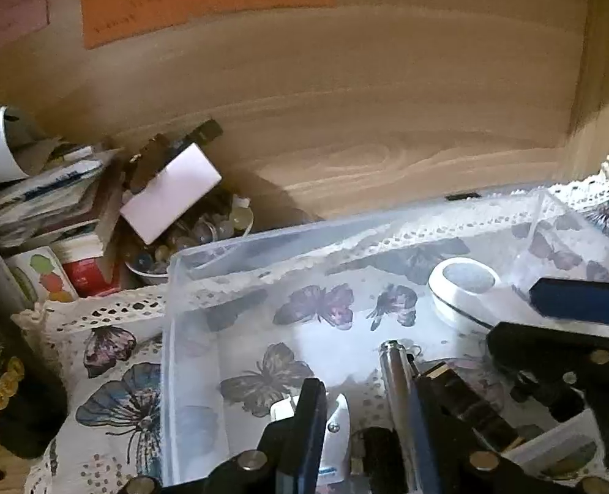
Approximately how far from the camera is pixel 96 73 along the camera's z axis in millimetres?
252

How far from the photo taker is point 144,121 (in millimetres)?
287

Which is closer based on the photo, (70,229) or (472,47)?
(70,229)

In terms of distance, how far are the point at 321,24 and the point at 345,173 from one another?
148mm

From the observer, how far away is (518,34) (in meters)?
0.312

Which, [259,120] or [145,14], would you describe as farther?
[259,120]

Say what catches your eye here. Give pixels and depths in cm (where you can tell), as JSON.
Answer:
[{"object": "wooden back panel", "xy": [369, 82], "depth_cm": 32.0}, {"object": "clear plastic bin", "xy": [174, 326]}]

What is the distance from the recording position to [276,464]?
0.077 m

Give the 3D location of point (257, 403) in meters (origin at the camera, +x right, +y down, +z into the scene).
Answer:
(-0.029, 0.088, 0.203)

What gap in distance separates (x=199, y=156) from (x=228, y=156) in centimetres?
7.8

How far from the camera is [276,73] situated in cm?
29.7

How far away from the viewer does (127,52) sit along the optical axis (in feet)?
0.825

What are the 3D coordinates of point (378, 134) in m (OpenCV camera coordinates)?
(0.068, -0.111, 0.351)

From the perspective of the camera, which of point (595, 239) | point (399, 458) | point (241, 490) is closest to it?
point (241, 490)

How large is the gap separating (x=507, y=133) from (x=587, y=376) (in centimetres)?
37.9

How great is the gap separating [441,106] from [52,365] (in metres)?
0.415

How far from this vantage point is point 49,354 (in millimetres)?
223

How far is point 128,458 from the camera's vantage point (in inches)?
6.82
